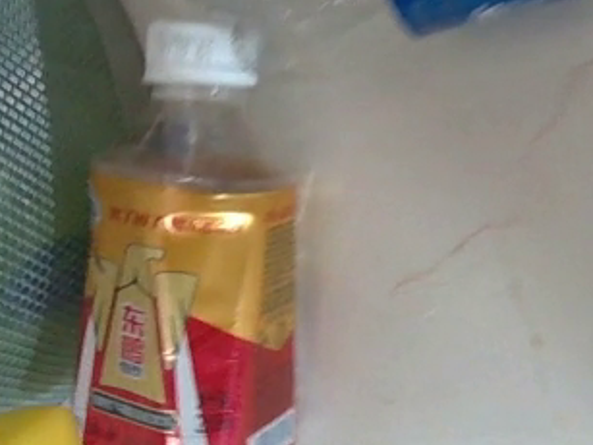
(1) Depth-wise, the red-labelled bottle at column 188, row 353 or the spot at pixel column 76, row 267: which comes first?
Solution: red-labelled bottle at column 188, row 353
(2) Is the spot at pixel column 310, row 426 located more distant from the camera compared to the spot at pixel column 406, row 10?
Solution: Yes.
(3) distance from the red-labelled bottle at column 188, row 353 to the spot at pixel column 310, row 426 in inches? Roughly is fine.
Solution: 3
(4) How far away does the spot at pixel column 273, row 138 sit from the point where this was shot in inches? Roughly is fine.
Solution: 10
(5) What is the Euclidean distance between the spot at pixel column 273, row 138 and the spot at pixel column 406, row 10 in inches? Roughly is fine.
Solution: 4
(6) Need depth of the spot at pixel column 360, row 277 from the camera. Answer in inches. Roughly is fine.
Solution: 9
